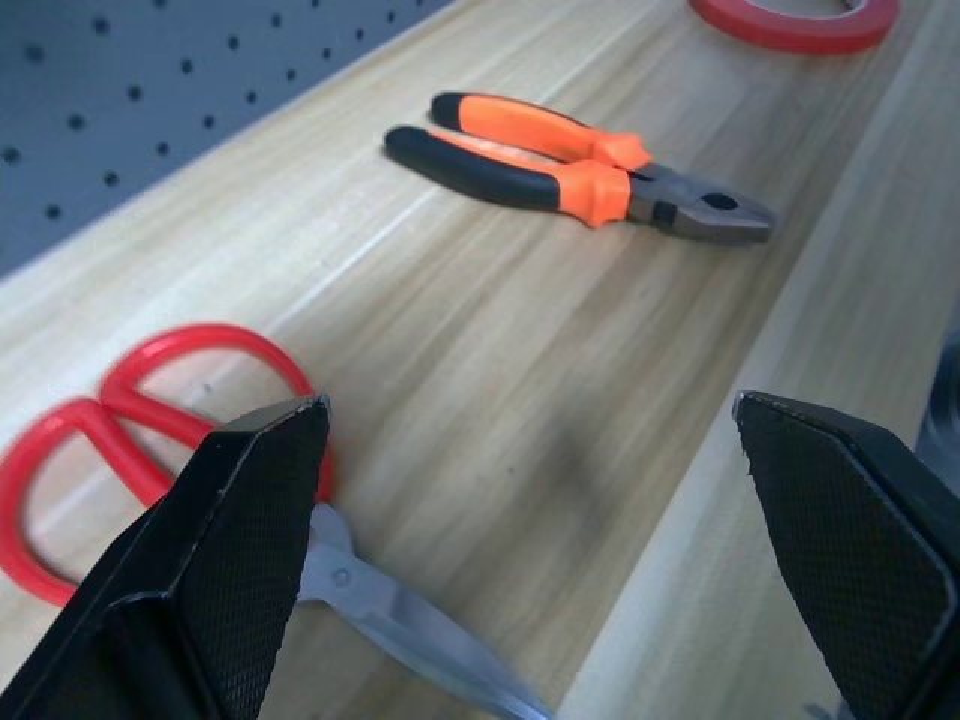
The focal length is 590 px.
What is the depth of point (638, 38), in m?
0.34
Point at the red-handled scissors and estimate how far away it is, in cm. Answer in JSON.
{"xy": [87, 416], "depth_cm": 17.8}
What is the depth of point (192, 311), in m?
0.22
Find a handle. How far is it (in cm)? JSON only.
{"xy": [518, 123], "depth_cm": 25.7}
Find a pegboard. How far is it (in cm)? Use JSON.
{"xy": [122, 89], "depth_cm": 22.1}
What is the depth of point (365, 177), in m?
0.26
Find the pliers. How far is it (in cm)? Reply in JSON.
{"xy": [605, 180], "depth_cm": 22.4}
